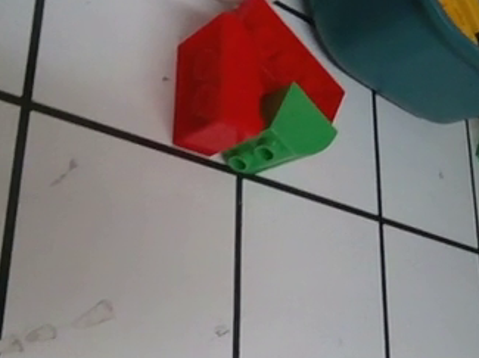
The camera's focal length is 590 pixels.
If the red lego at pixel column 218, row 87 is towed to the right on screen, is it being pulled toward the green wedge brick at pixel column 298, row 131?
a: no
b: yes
b: yes
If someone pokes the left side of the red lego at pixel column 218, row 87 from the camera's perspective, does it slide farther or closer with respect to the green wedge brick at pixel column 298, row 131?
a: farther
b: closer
b: closer
